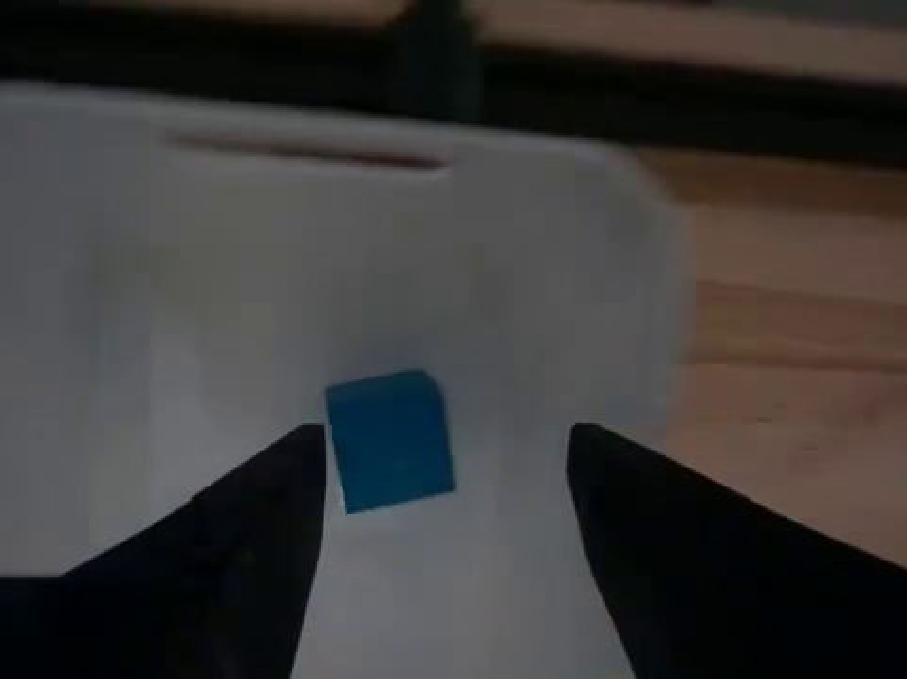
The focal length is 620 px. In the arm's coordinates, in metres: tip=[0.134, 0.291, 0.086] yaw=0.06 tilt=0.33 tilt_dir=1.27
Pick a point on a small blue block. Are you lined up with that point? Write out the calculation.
Small blue block: pixel (386, 408)
Going straight down, the gripper lands at: (409, 407)
Offset right in the picture ≈ -0.006 m
Offset up in the picture ≈ 0.000 m
Picture right, in the arm's axes = (cos(yaw), sin(yaw)) = (cos(0.06), sin(0.06)) = (0.998, 0.060)
Picture up, in the arm's axes = (-sin(yaw), cos(yaw)) = (-0.060, 0.998)
Move = offset right * picture right + offset up * picture up = -0.006 * (0.998, 0.060) + 0.000 * (-0.060, 0.998) = (-0.006, 0.000) m
Target = tip + move = (0.134, 0.291) + (-0.006, 0.000) = (0.128, 0.291) m
Distance to move = sqrt((-0.006)^2 + 0.000^2) = 0.006 m
Lined up (within 0.02 m)? 0.006 < 0.02, so yes
